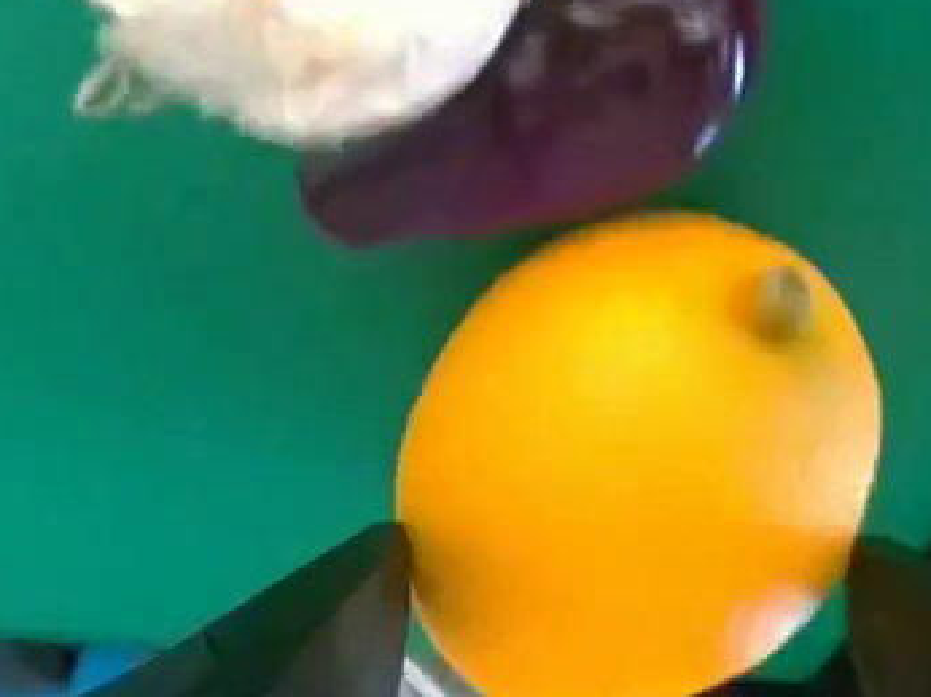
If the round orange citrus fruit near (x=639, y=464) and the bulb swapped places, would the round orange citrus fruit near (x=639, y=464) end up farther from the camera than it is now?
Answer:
no
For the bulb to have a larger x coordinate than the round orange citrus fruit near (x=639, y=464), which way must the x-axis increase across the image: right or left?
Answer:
left
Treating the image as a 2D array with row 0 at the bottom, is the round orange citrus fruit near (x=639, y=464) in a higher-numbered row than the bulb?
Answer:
no
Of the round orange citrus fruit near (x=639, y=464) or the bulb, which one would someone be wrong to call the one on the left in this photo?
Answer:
the round orange citrus fruit
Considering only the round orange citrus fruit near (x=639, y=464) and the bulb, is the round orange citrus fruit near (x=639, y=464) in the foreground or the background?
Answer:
the background
